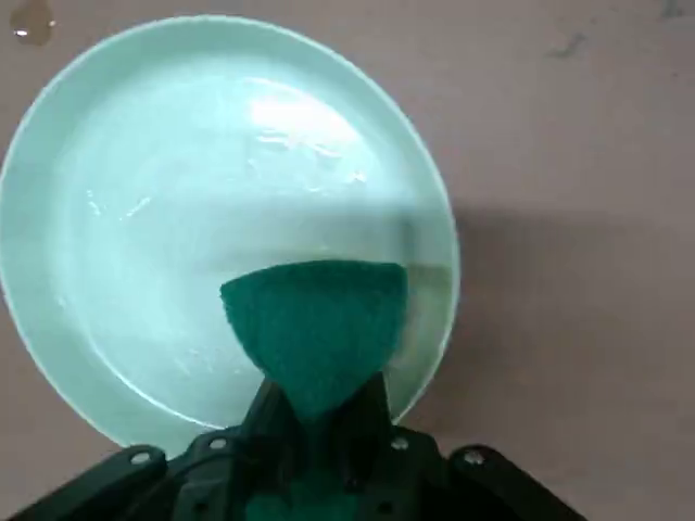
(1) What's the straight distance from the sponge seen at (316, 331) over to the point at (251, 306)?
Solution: about 2.3 cm
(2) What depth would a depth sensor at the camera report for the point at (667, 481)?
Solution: about 18.2 cm
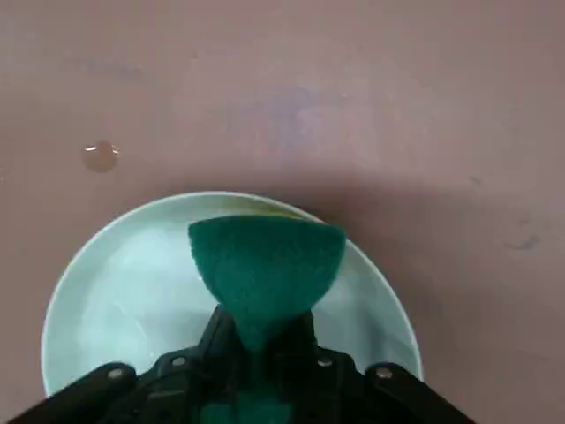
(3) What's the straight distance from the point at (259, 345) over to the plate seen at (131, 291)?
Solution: about 9.1 cm
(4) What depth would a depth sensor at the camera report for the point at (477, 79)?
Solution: about 14.7 cm
